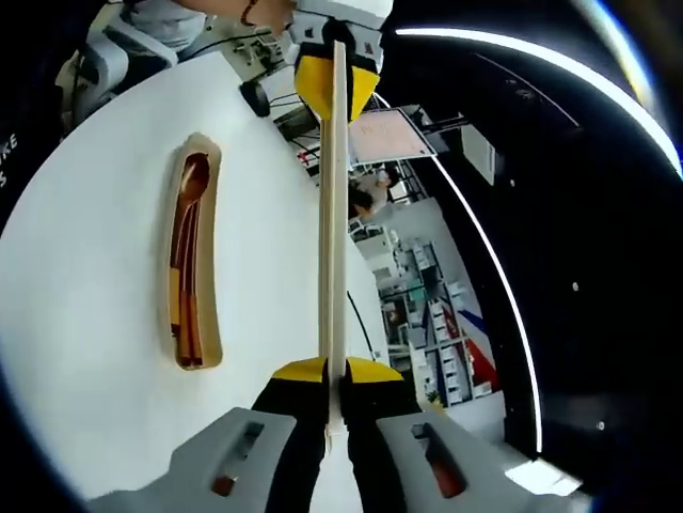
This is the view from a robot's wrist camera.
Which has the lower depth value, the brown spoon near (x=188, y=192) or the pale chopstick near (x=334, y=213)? The pale chopstick.
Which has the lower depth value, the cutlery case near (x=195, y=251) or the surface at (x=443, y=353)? The cutlery case near (x=195, y=251).
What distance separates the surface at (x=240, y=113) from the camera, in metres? Approx. 0.33 metres.
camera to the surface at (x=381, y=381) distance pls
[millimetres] Approx. 80 millimetres.
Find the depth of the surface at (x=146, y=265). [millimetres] Approx. 133 millimetres.
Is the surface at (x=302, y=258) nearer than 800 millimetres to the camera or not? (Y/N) Y.
